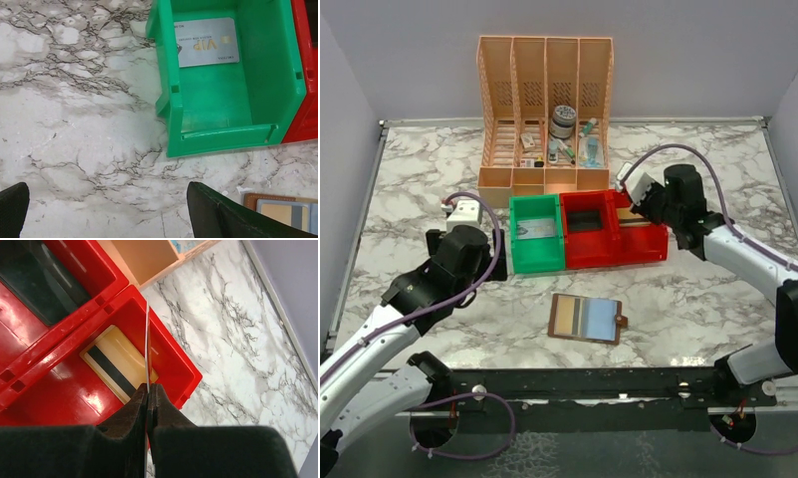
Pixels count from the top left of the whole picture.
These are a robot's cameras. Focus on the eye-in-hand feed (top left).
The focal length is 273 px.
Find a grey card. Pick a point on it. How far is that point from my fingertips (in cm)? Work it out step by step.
Where the fingertips would meet: pixel (108, 188), depth ≈ 14.9 cm
Grey card: pixel (205, 42), depth ≈ 31.1 cm
Ahead = object depth - fingertip depth = 31.1 - 14.9 = 16.2 cm
Right of the fingertips ≈ 10.4 cm
Down from the fingertips ≈ -14.7 cm
Straight-line distance = √(ahead² + right² + down²) = √(16.2² + 10.4² + (-14.7)²) = 24.2 cm
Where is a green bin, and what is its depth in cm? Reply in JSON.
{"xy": [229, 135], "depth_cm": 26.5}
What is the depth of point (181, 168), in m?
0.306
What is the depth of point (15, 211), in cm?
12.9
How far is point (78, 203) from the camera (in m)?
0.299
